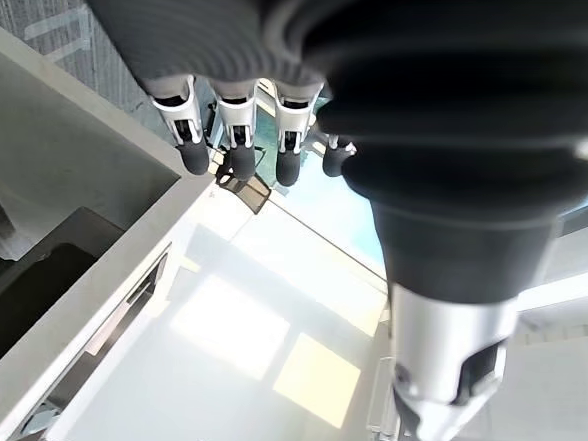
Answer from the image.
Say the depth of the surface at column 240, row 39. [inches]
Depth: 3.1 inches.
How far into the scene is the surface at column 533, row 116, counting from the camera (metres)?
About 0.049 metres.
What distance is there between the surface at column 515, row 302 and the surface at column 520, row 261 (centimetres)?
It comes to 1.4 centimetres.
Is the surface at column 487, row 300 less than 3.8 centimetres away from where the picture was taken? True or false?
False
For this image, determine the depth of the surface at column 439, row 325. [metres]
The depth is 0.079 metres.
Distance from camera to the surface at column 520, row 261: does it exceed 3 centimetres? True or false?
True
